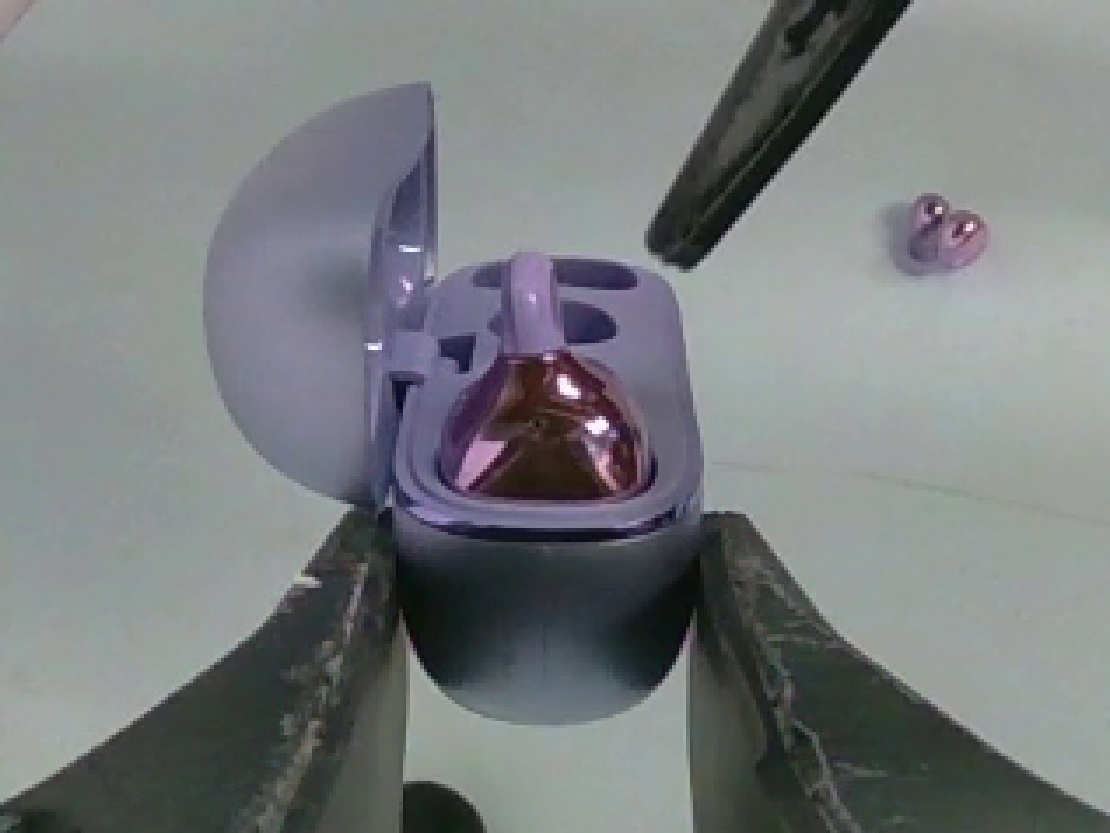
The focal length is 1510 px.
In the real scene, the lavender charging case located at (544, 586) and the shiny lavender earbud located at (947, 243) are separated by 384 millimetres, point to point.
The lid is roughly 18 millimetres across.
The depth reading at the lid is 129 millimetres.
